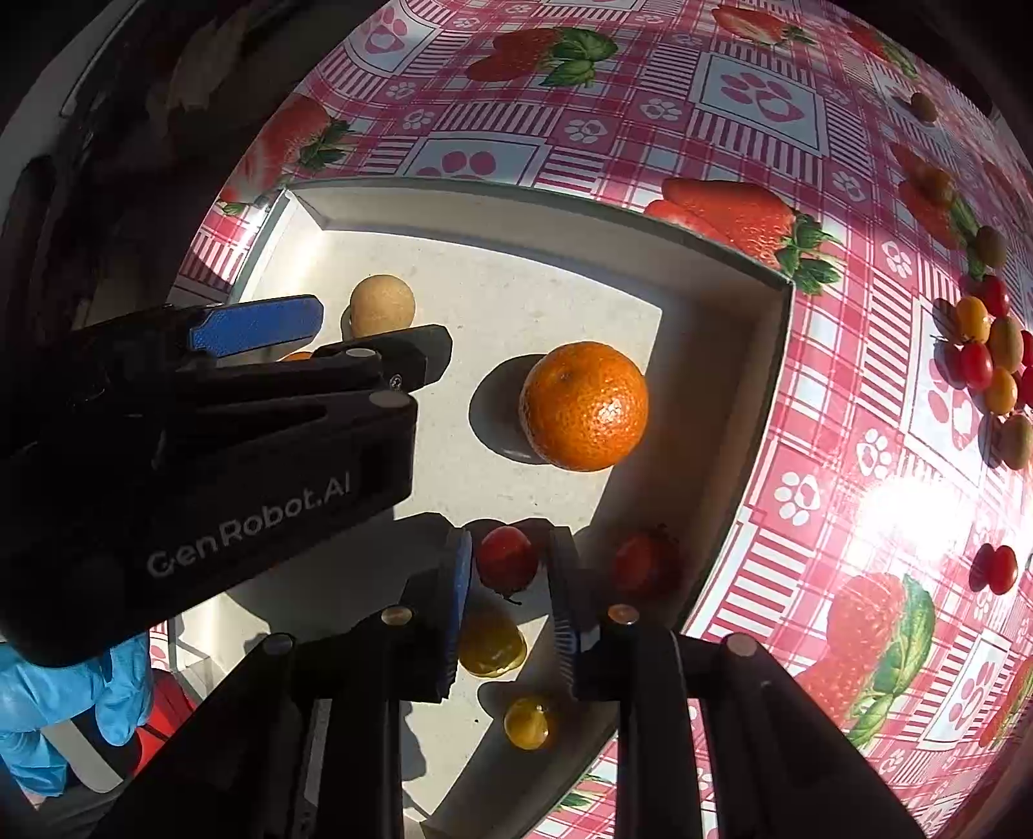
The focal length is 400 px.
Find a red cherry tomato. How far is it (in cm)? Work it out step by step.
Position in the image: (507, 557)
Endpoints: (483, 539), (529, 584)
Apparent span = √((529 - 483)² + (584 - 539)²) = 64 px
Physical span ≈ 2.0 cm
Depth = focal length × physical span / apparent span = 400 × 2.0 / 64 = 12.5 cm
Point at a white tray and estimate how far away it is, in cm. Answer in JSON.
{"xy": [521, 272], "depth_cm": 14.2}
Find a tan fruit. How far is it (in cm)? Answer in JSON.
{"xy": [381, 304], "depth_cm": 13.2}
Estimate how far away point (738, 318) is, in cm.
11.4
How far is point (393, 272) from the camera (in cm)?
15.7
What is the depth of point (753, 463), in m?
0.086
